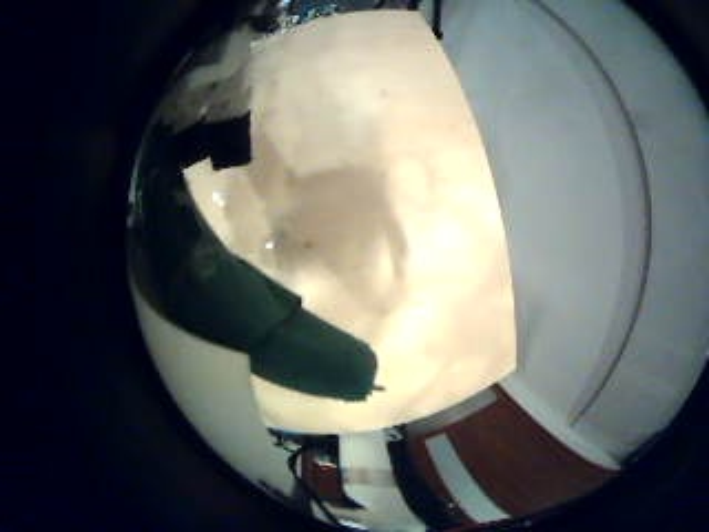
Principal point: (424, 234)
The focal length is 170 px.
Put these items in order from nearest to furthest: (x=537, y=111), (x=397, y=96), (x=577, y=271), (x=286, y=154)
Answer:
(x=286, y=154)
(x=397, y=96)
(x=537, y=111)
(x=577, y=271)

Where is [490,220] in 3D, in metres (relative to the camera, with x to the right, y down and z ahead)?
(0.091, -0.020, 0.225)

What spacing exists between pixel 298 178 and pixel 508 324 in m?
0.37

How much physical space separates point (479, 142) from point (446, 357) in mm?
325

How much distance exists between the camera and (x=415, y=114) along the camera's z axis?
202mm

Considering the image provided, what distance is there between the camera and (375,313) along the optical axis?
0.596ft

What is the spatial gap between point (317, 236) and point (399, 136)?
0.521ft

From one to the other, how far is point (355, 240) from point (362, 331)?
4.38 inches

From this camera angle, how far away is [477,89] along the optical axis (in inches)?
11.37

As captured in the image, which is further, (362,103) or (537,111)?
(537,111)

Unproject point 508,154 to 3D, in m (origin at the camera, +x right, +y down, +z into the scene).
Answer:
(0.178, -0.175, 0.318)

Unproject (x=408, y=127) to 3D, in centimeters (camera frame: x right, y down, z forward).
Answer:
(-2.4, -14.3, 19.9)

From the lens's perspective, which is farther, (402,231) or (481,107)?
(481,107)

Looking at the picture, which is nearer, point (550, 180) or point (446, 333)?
point (446, 333)

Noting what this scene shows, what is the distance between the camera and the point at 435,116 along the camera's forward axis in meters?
0.21

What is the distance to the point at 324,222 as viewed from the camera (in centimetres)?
17.0

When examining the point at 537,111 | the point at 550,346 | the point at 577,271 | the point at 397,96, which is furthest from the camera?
the point at 550,346

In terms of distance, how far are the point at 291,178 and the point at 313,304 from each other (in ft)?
0.50

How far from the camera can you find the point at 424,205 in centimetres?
20.0

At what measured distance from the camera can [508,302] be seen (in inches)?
9.39

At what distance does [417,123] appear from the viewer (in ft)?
0.66

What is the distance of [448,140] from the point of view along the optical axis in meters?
0.21

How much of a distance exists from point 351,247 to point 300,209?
3.03 inches
